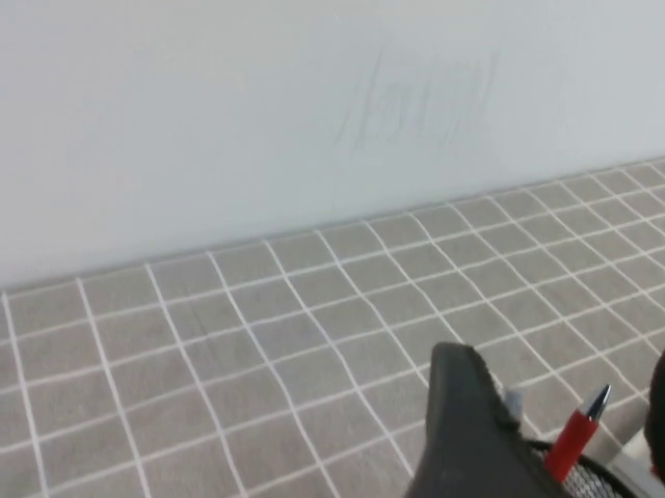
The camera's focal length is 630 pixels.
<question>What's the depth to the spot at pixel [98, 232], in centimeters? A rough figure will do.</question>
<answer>It's roughly 47 cm from the lens.</answer>
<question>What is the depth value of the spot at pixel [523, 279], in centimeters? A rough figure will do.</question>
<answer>It's 54 cm away.</answer>
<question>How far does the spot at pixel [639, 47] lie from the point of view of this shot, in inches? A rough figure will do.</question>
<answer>Depth: 24 in.</answer>
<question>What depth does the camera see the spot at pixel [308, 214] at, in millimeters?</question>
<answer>About 551 mm.</answer>
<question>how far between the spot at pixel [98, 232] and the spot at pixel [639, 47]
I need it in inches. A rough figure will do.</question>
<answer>That's roughly 21 in.</answer>
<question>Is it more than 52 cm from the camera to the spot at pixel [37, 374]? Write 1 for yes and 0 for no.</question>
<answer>0</answer>
